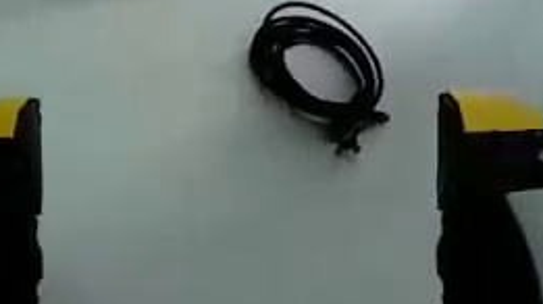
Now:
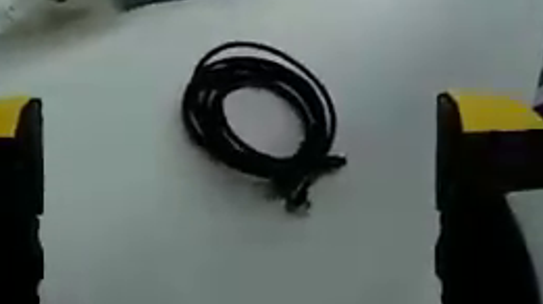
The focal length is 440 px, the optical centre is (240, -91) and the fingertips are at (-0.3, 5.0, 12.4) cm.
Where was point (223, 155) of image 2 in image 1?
[286, 95]
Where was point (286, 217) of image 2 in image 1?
[336, 160]
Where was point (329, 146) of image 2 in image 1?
[376, 102]
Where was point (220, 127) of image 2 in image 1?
[282, 74]
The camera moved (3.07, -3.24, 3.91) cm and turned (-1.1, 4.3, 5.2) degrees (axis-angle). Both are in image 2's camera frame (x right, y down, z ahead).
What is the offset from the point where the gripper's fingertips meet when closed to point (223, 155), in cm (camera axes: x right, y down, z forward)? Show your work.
In image 1: (286, 95)
Lens distortion: too large to triangulate
Depth by eye ≈ 23.7 cm
Right of the camera ≈ -1.0 cm
Down from the camera ≈ 14.9 cm
From the fingertips = (right, down, depth) - fingertips = (-1.0, 14.9, 23.7) - (-0.3, 5.0, 12.4) = (-0.7, 9.9, 11.3) cm
Between the fingers? no
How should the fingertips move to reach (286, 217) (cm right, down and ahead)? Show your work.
In image 1: (336, 160)
Lens distortion: too large to triangulate
Depth by eye ≈ 21.9 cm
Right of the camera ≈ 2.8 cm
Down from the camera ≈ 18.8 cm
From the fingertips = (right, down, depth) - fingertips = (2.8, 18.8, 21.9) - (-0.3, 5.0, 12.4) = (3.1, 13.8, 9.5) cm
Between the fingers? no
